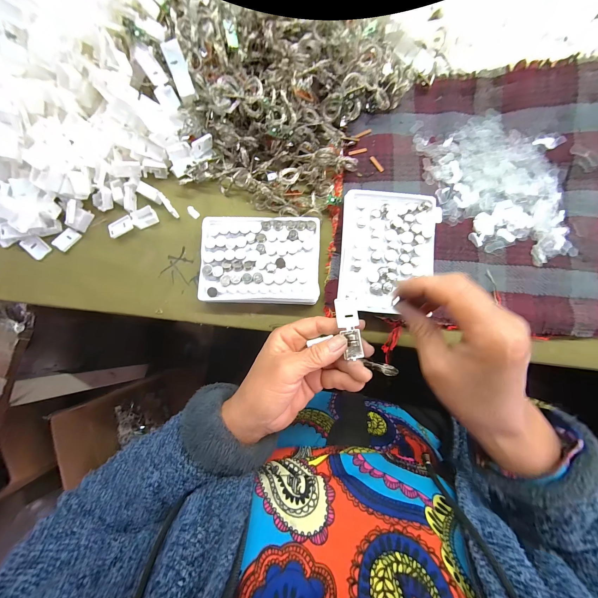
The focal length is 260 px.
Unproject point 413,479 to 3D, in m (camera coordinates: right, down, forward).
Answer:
(0.100, 0.158, 0.223)

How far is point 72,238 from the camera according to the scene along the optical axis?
0.302 metres

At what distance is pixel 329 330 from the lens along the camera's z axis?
240 millimetres

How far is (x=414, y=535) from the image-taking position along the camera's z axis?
17.9 centimetres

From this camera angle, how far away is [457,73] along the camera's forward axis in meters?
0.301

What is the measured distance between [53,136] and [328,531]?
46.3 cm

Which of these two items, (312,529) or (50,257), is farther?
(50,257)

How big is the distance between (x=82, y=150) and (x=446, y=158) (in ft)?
1.349

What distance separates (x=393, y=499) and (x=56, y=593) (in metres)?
0.243

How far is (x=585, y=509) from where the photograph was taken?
179 millimetres

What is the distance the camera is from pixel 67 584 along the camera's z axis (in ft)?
0.579

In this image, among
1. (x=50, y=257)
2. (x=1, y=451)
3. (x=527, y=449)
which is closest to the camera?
(x=527, y=449)

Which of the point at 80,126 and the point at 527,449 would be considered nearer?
the point at 527,449

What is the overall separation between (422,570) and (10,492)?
3.480 feet

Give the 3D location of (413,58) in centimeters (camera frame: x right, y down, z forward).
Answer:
(14.2, -29.9, 31.7)

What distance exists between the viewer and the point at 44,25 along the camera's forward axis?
236mm

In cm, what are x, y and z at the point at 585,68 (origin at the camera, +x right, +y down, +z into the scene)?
(30.5, -24.5, 27.1)

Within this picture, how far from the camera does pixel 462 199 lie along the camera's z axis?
0.286 meters

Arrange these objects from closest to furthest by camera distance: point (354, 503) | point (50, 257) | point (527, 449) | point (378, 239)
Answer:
point (527, 449), point (354, 503), point (378, 239), point (50, 257)

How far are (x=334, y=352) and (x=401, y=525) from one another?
0.132 m

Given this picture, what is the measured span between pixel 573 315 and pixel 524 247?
8.5 centimetres

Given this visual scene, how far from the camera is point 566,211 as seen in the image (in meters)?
0.280

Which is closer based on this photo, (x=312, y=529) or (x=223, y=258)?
(x=312, y=529)
